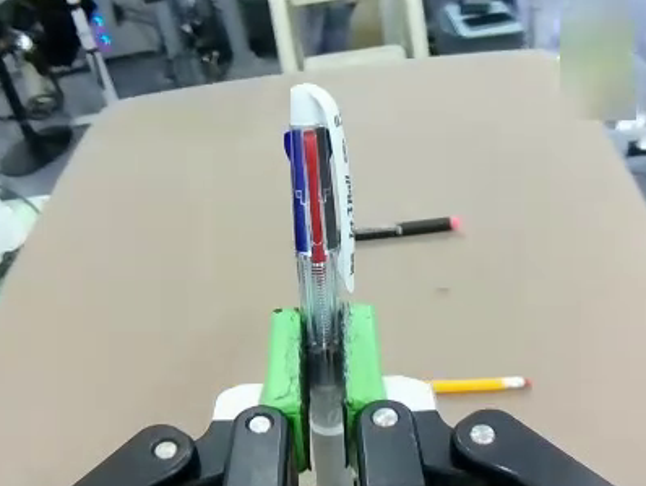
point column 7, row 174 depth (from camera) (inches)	91
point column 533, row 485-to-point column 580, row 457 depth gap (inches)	9
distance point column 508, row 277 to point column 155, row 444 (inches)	15
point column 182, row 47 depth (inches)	93
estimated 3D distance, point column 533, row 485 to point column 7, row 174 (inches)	105
